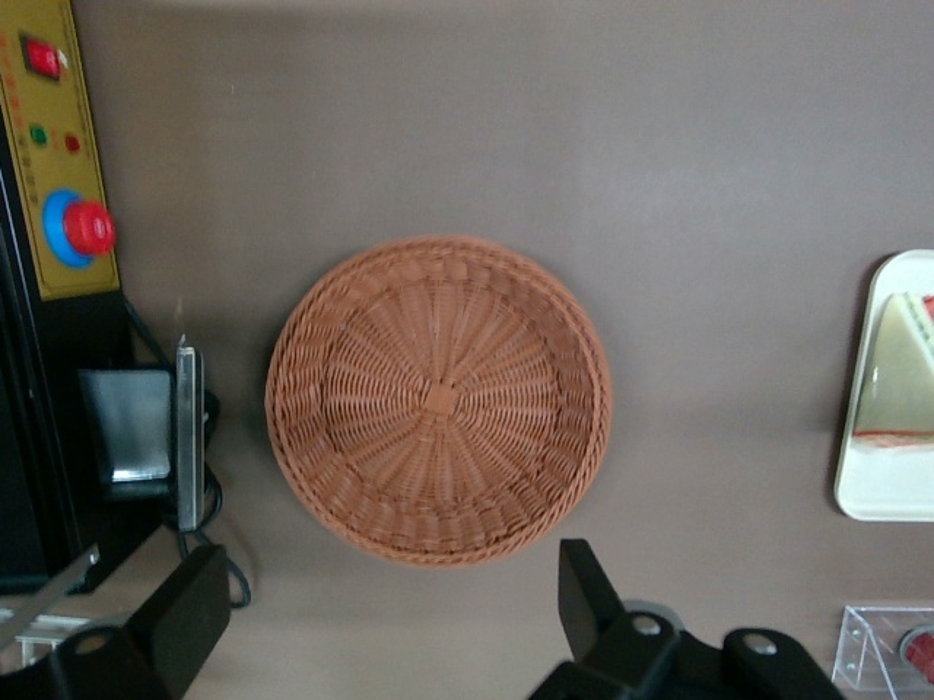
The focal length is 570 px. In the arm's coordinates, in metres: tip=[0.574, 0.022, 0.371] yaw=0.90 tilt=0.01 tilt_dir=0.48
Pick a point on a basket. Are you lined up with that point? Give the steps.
Basket: at (438, 401)
Spot straight below the gripper: (451, 349)
Gap right in the image ≈ -0.012 m
Gap up in the image ≈ -0.049 m
Image right, in the arm's axes = (cos(yaw), sin(yaw)) = (cos(0.90), sin(0.90)) = (0.622, 0.783)
Image up, in the arm's axes = (-sin(yaw), cos(yaw)) = (-0.783, 0.622)
Move = gap right · image right + gap up · image up = -0.012 · (0.622, 0.783) + (-0.049) · (-0.783, 0.622) = (0.031, -0.040) m
Goal = tip + move = (0.574, 0.022) + (0.031, -0.040) = (0.605, -0.018) m
Length of the move = √(0.031² + (-0.040)²) = 0.051 m
Lined up (within 0.02 m)? 0.051 ≥ 0.02, so no
